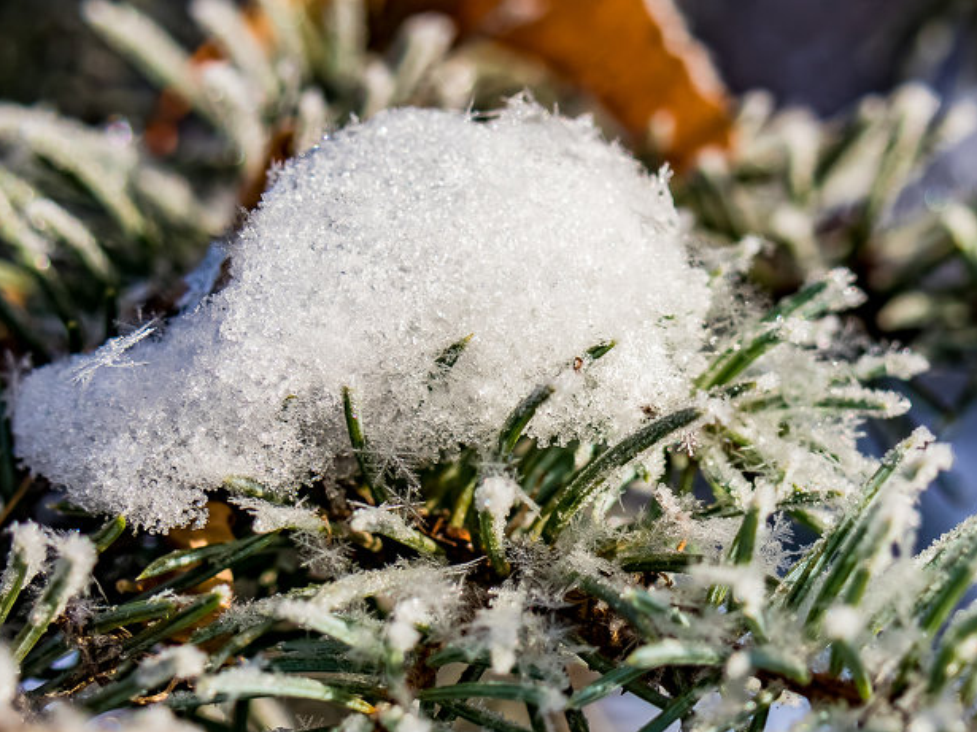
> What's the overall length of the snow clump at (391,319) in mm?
52 mm, roughly.
